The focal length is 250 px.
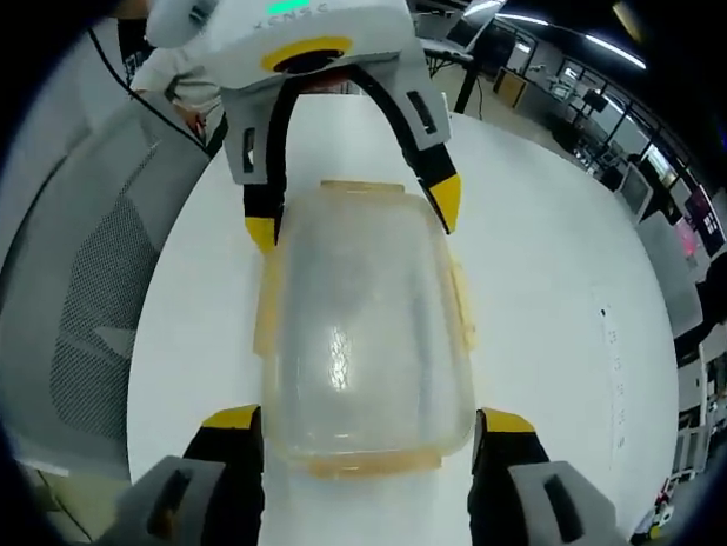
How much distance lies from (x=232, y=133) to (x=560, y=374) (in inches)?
13.96

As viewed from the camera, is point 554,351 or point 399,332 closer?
point 399,332

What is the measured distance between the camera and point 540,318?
0.725ft

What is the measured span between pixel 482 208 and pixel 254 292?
286mm

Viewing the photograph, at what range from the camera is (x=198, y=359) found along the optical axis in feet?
0.54

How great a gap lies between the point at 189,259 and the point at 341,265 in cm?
16.2

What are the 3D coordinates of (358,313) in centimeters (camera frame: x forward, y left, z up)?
(17.9, 0.4, -3.0)

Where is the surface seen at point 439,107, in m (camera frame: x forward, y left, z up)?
(0.104, -0.039, 0.087)

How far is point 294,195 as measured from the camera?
10.33 inches

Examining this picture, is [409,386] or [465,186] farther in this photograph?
[465,186]

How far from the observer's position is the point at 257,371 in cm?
16.8

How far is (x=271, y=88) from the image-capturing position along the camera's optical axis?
0.10 meters

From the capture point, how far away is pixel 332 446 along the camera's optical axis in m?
0.13

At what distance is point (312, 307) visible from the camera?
179mm

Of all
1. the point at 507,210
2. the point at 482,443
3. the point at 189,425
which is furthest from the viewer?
the point at 507,210

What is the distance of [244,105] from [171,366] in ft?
0.68

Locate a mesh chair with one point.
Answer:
(87, 295)

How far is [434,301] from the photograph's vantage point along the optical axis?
0.621 feet
